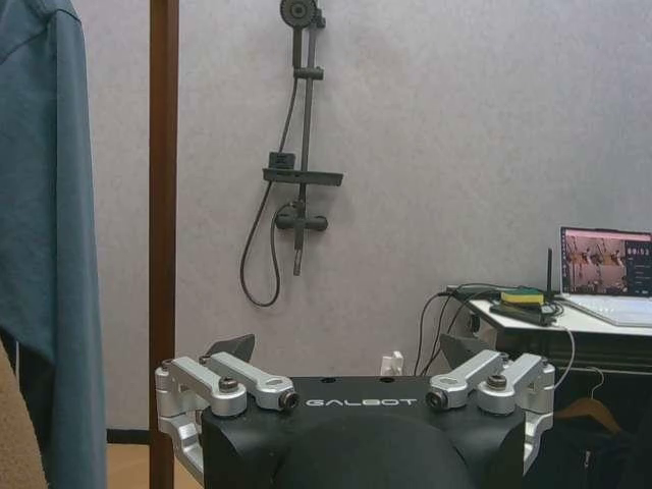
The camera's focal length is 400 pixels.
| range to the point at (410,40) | 1.47 m. |
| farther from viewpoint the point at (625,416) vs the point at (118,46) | The point at (118,46). |
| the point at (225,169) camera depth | 1.52 m. |
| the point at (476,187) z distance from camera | 1.54 m. |
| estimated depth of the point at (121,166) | 1.51 m. |
